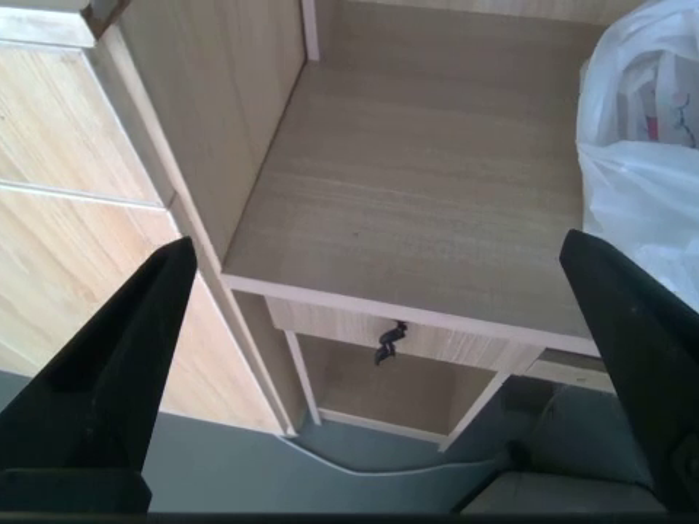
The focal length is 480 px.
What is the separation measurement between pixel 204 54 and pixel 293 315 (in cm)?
28.4

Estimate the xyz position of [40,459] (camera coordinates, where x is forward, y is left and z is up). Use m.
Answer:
(0.069, 0.046, -0.030)

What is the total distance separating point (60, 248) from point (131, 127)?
0.683 feet

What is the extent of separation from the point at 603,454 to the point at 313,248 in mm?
929

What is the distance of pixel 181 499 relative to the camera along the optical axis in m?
1.00

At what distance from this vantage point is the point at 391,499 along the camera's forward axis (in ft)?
3.28

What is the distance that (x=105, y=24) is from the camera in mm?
242

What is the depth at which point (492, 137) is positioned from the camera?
0.55 metres

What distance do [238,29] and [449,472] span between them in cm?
95.3

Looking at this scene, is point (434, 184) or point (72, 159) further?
point (434, 184)

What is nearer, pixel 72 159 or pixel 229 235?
pixel 72 159

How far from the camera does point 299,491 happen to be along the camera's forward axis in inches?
39.83

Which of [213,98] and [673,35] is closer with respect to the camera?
[213,98]

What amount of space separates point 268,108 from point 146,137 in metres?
0.23

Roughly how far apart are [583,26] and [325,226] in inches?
19.20

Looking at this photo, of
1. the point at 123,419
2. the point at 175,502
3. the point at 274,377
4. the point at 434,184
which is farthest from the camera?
the point at 175,502

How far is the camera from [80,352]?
87mm

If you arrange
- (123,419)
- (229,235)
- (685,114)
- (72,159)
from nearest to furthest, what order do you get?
(123,419) → (72,159) → (229,235) → (685,114)

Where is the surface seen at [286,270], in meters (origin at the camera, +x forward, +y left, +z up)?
(0.452, 0.059, -0.009)

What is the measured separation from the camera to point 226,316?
51.6 centimetres

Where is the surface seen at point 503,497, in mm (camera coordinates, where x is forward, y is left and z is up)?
(996, -322, -492)

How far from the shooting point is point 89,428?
0.249 feet

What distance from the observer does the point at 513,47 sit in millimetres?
646
